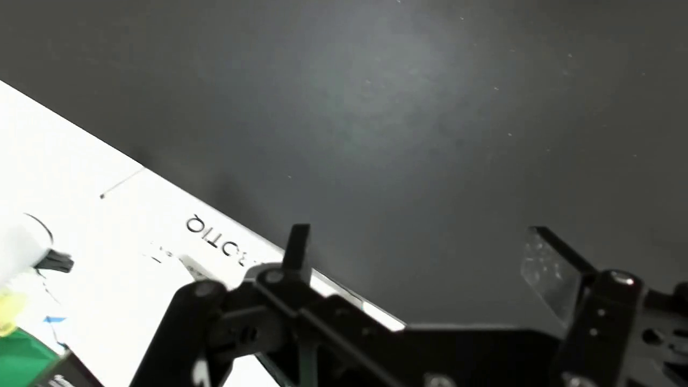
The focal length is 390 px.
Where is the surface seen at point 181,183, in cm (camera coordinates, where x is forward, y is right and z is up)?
(60.1, -25.0, 1.8)

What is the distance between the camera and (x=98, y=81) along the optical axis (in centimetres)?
54.0

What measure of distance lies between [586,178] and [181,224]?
0.555 meters

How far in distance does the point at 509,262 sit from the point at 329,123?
0.302 metres

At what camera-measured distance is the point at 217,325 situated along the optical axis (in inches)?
3.87

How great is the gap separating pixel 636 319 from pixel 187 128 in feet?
1.803

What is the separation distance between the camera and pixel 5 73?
572 millimetres

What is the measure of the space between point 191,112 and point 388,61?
274 mm

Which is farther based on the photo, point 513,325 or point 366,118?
point 513,325

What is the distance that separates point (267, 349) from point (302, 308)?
30 mm

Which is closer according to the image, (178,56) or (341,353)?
(341,353)

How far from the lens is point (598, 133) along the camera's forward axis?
416 millimetres

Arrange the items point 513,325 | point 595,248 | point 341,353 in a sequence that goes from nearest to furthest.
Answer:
point 341,353 < point 595,248 < point 513,325

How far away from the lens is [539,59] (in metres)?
0.394

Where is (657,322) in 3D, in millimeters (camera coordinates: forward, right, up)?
(111, 88, -36)

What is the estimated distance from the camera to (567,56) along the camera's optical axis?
15.20 inches

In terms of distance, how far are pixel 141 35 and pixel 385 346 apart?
53.4 cm

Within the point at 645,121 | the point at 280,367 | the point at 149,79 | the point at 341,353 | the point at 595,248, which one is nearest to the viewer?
the point at 341,353

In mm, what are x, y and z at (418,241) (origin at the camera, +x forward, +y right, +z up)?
(546, 101, -63)

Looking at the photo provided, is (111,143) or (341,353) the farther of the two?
(111,143)

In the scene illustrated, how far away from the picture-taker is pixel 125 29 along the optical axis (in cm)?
48.9

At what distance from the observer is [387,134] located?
476 millimetres

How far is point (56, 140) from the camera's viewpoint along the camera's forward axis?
613 mm
